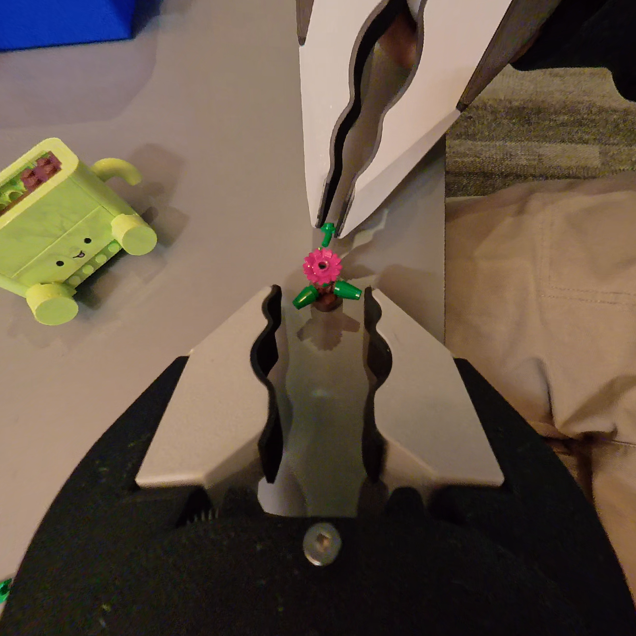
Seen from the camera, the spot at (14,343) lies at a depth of 0.167 m.
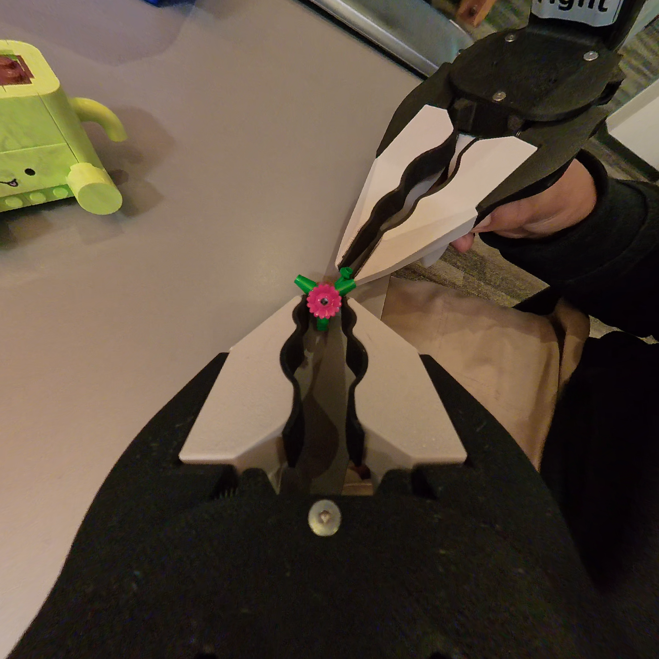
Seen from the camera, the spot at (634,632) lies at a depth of 0.141 m.
